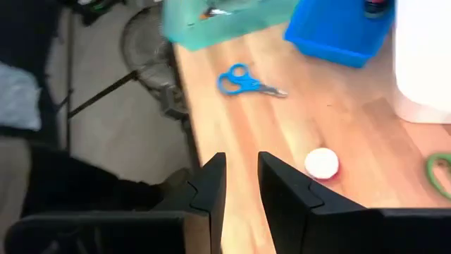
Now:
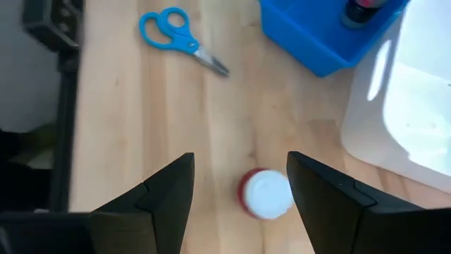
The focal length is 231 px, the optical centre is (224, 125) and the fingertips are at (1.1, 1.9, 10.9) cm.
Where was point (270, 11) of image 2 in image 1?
[298, 43]
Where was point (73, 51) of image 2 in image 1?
[186, 115]
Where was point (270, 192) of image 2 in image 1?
[322, 162]
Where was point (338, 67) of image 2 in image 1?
[365, 59]
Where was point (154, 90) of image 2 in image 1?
[240, 122]
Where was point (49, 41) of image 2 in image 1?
[174, 115]
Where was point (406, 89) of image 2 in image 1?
out of view
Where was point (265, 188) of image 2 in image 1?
[318, 160]
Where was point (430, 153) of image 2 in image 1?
out of view
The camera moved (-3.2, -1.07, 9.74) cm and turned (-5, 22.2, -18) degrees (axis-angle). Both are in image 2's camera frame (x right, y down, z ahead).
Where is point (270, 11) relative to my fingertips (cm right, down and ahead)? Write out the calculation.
In image 1: (298, 43)
Lens distortion: small
Corrected for the turn = (298, 43) rotated by (5, -22.2, 18) degrees = (232, 38)
Disparity in x = 232 − 270 = -38 px
Pixels from centre = 232 − 224 = 8 px
Depth = (focal length × move right − pixels from centre × move ahead) / disparity = (231 × (-3.2) − 8 × 9.74) / (-38) = (-739.2 − 77.92) / (-38) = -817.12 / (-38) = 21.5 cm
Right of the camera = (x − centre x) × depth / focal length = (270 − 224) × 21.5 / 231 = 4.3 cm
Down from the camera = (y − centre y) × depth / focal length = (11 − 125) × 21.5 / 231 = -10.6 cm
From the fingertips = (right, down, depth) − fingertips = (4.3, -10.6, 21.5) − (1.1, 1.9, 10.9) = (3.2, -12.5, 10.6) cm
Between the fingers? no
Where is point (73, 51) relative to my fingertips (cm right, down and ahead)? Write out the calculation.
In image 1: (186, 115)
Lens distortion: small, but there's too little parallax to triangulate reliably
Estimated depth ≈ 24.9 cm
Right of the camera ≈ -16.4 cm
Down from the camera ≈ -8.1 cm
From the fingertips = (right, down, depth) − fingertips = (-16.4, -8.1, 24.9) − (1.1, 1.9, 10.9) = (-17.5, -10.0, 14.0) cm
Between the fingers? no
